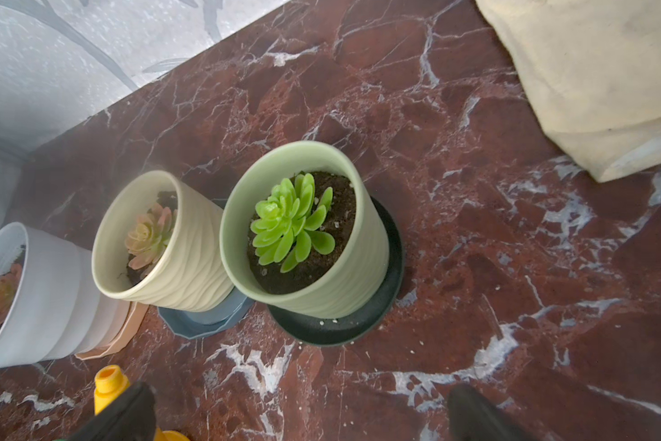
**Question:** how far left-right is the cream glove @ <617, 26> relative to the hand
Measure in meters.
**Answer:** 0.234 meters right

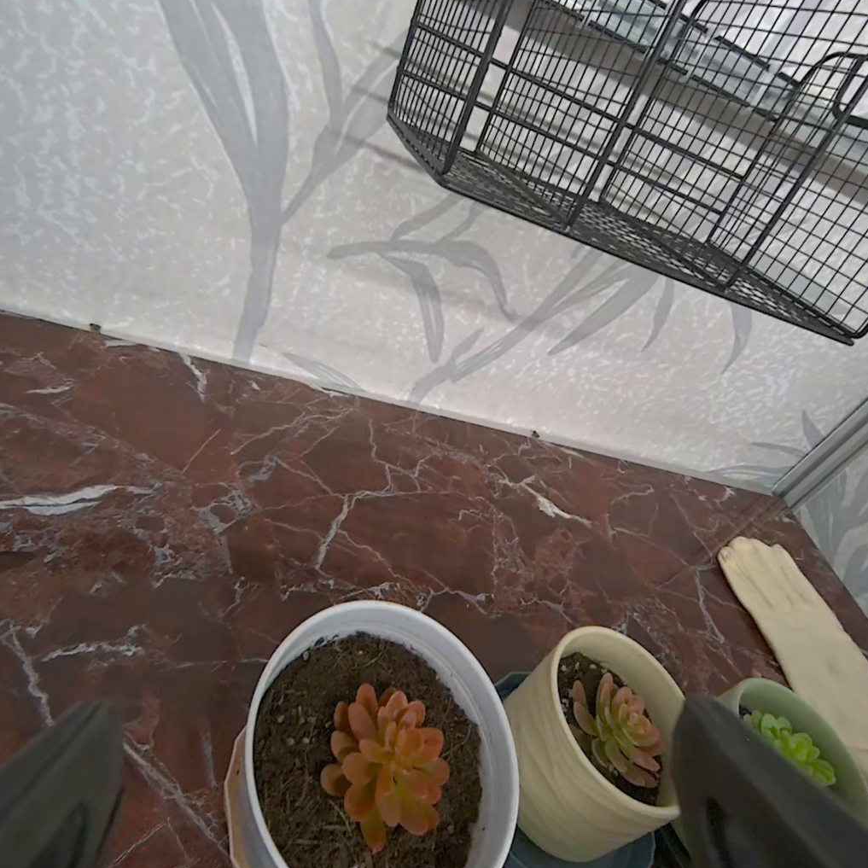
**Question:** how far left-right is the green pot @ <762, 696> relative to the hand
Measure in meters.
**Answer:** 0.266 meters right

